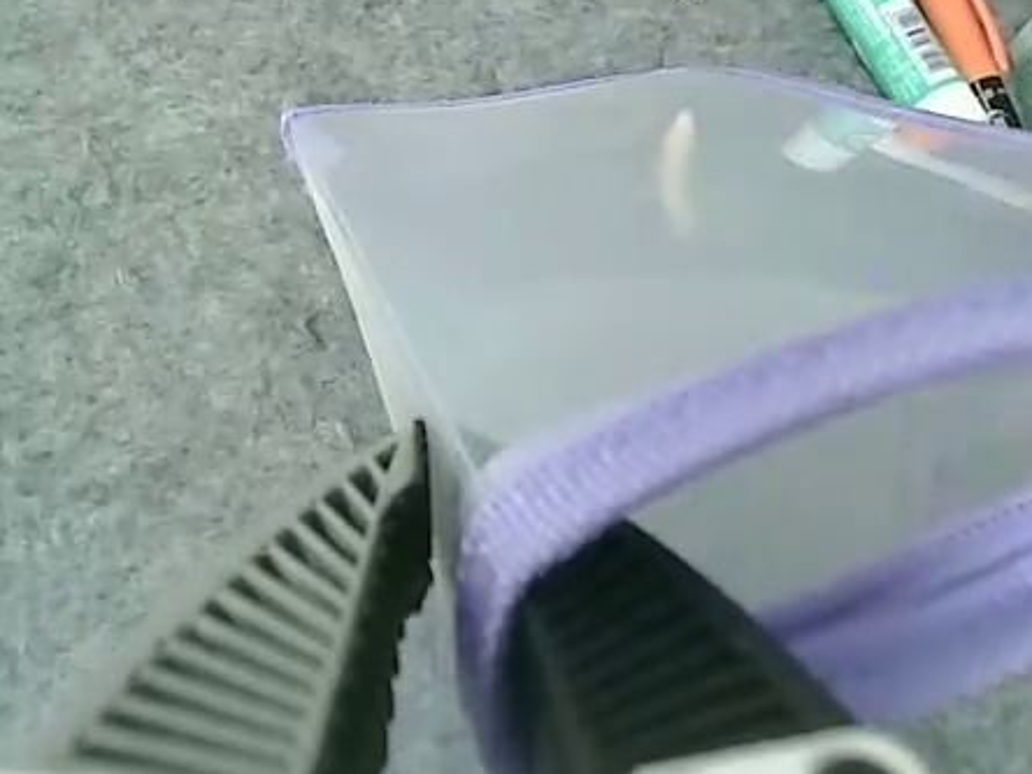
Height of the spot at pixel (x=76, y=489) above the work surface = 0.0 cm.
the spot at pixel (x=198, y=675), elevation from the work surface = 17.3 cm.
